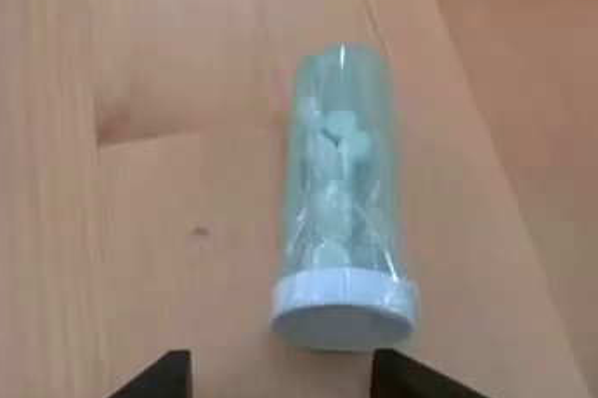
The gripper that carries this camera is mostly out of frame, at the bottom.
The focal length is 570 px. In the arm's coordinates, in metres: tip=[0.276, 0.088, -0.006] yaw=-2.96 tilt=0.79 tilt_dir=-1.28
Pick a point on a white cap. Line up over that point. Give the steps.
White cap: pixel (345, 308)
Where the gripper would land: (296, 388)
Offset right in the image ≈ 0.009 m
Offset up in the image ≈ 0.006 m
Image right, in the arm's axes = (cos(yaw), sin(yaw)) = (cos(-2.96), sin(-2.96)) = (-0.984, -0.181)
Image up, in the arm's axes = (-sin(yaw), cos(yaw)) = (0.181, -0.984)
Move = offset right × image right + offset up × image up = 0.009 × (-0.984, -0.181) + 0.006 × (0.181, -0.984) = (-0.008, -0.008) m
Goal = tip + move = (0.276, 0.088) + (-0.008, -0.008) = (0.268, 0.080) m
Length of the move = √((-0.008)² + (-0.008)²) = 0.011 m
Lined up already (within 0.02 m)? 0.011 < 0.02, so yes
